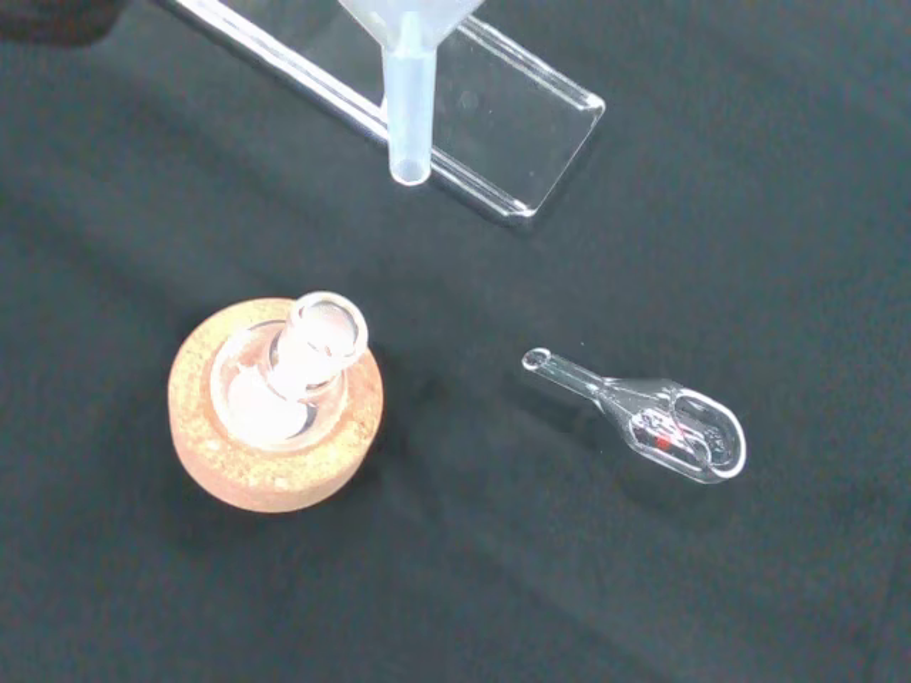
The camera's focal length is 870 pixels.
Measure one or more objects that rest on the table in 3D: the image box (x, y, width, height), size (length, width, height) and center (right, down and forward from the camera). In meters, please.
glass weighing funnel: [522, 349, 224, 135]; [0.105, 0.033, 0.020]; [0.081, 0.031, 0.392] m

